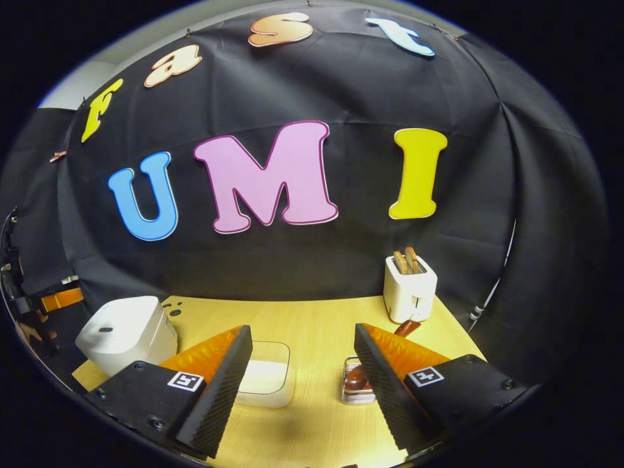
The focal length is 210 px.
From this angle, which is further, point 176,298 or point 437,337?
point 176,298

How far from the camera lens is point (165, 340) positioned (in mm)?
367

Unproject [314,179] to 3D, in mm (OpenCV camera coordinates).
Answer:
(9, -160, 520)

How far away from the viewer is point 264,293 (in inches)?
28.24

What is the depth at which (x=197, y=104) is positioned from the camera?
0.407 m

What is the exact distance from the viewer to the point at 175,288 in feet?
2.345

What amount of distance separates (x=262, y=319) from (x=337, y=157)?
2.005 feet

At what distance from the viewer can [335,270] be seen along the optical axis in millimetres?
663

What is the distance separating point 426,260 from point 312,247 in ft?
1.322

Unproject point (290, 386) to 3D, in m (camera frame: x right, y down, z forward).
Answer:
(-0.038, 0.371, 0.332)

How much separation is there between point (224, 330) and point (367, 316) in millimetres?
465

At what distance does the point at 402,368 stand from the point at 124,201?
0.810 m

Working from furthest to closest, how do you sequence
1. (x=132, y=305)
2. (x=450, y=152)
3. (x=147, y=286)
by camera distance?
(x=147, y=286), (x=450, y=152), (x=132, y=305)

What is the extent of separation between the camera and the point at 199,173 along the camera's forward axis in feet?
1.610

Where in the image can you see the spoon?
[361, 374]

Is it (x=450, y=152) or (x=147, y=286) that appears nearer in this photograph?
(x=450, y=152)

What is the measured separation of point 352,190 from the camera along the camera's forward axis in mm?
540

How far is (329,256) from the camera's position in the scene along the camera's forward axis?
0.637 metres
